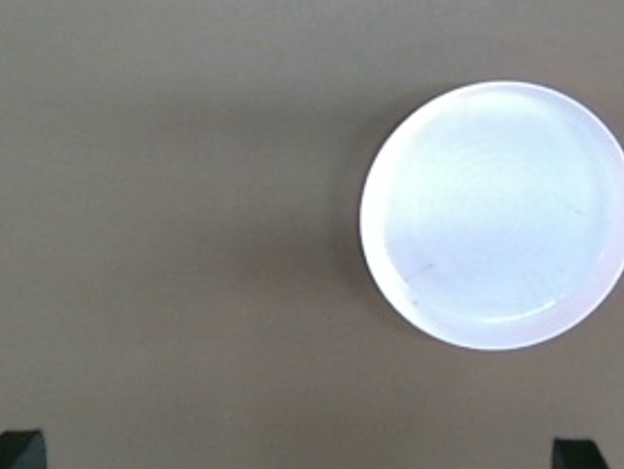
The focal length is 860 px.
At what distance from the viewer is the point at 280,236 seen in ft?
1.966

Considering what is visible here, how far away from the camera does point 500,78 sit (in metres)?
0.564

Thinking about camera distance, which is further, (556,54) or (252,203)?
(252,203)

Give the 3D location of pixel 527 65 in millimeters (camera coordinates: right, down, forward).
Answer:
(144, -113, 560)

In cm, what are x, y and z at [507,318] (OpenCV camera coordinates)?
(13.6, 5.8, 60.0)

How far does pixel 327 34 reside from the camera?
55.9cm

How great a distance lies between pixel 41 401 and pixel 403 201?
29.6cm

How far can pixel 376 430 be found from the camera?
0.637 meters

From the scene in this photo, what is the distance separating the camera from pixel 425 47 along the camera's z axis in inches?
22.02

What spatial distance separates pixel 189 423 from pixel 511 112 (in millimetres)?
318

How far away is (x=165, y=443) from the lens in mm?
645

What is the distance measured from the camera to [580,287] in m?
0.592

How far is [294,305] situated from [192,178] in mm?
114

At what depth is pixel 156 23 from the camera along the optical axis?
561 millimetres

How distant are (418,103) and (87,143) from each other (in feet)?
0.736

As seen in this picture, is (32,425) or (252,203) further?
(32,425)

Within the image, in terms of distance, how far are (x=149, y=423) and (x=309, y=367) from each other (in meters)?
0.123

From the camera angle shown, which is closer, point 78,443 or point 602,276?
point 602,276

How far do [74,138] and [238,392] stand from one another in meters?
0.212

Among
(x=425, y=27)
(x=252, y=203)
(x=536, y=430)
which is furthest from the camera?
(x=536, y=430)

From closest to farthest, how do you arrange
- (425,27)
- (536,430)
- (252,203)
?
1. (425,27)
2. (252,203)
3. (536,430)

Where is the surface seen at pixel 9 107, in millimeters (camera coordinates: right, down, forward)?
(-202, -85, 580)

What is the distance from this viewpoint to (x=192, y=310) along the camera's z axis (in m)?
0.616
